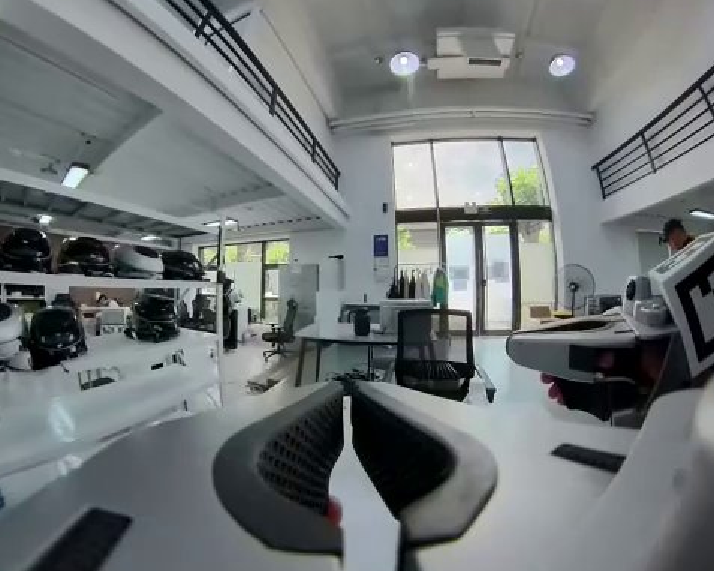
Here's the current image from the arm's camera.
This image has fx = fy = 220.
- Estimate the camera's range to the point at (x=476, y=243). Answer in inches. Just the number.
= 229.4
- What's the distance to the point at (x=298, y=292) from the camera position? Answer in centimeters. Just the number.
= 585.9
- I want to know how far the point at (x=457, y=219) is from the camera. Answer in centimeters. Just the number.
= 582.3
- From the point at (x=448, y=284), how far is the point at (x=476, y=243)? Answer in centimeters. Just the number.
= 144.2
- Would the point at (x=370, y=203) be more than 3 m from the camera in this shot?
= yes
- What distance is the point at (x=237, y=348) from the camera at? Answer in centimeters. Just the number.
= 592.2
